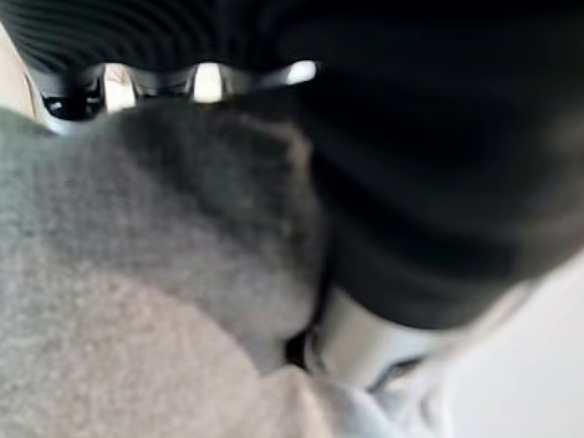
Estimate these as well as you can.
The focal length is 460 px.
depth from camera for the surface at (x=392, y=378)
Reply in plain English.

The surface at (x=392, y=378) is at a depth of 104 mm.

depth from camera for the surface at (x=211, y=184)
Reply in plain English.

The surface at (x=211, y=184) is at a depth of 95 mm.

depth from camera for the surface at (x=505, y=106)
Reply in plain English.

The surface at (x=505, y=106) is at a depth of 55 mm.

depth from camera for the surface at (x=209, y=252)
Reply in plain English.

The surface at (x=209, y=252) is at a depth of 94 mm.

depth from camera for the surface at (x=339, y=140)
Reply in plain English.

The surface at (x=339, y=140) is at a depth of 67 mm.

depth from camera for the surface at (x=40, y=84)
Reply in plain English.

The surface at (x=40, y=84) is at a depth of 103 mm.

